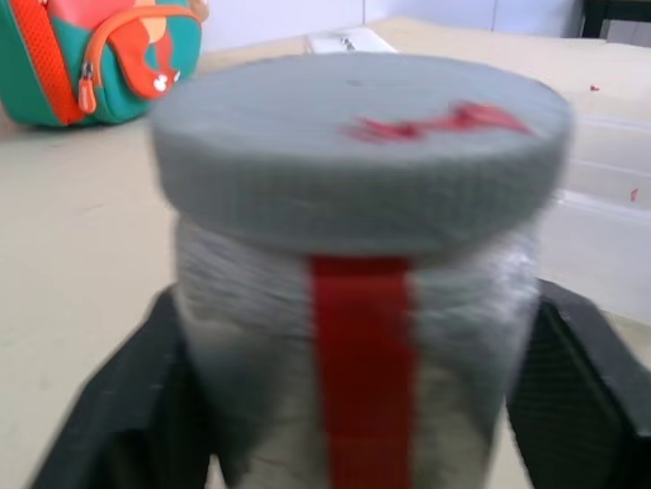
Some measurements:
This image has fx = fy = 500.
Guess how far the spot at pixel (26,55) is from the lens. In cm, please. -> I'd say 36.2 cm.
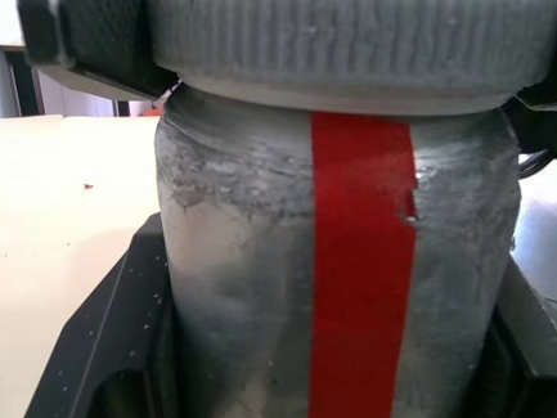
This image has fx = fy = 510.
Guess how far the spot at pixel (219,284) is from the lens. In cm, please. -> I'd say 6.0 cm.
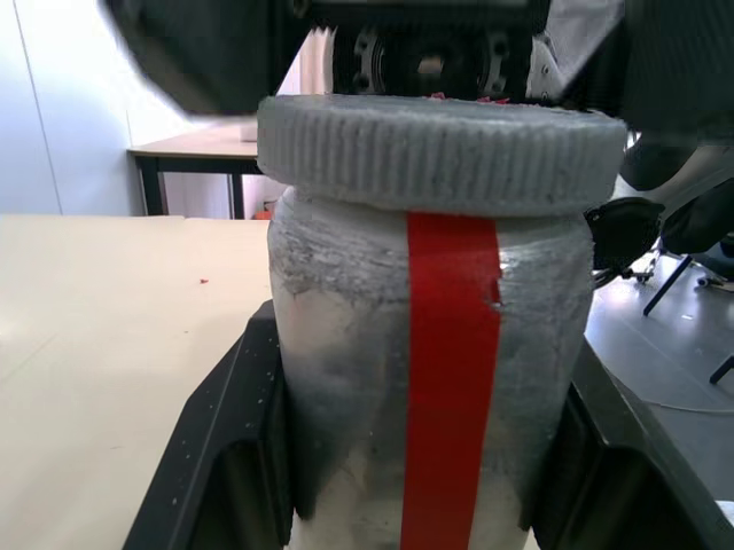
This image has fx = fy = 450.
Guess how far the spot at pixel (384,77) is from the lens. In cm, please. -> I'd say 11.4 cm.
